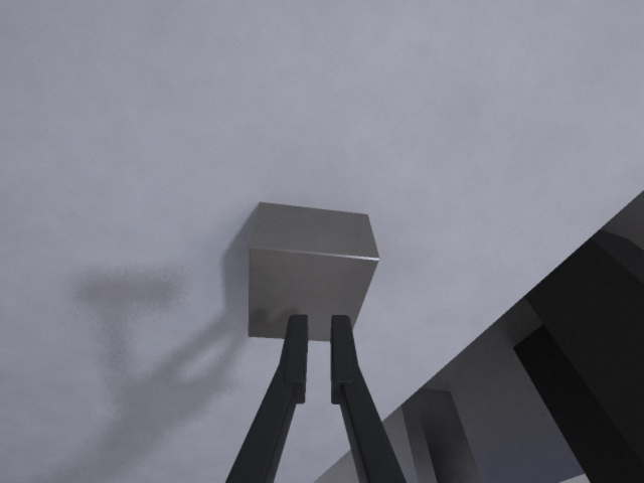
(1) Which one is farther, camera-wise: the spot at (318,322) or the box at (308,268)?
Solution: The spot at (318,322)
(2) How distant is the box at (308,268) from the spot at (638,188) in m? Roughly is fine.
Solution: 0.22 m
(3) Say the depth of the spot at (422,335). (Unit: m) Roughly is fine.
Solution: 0.29 m
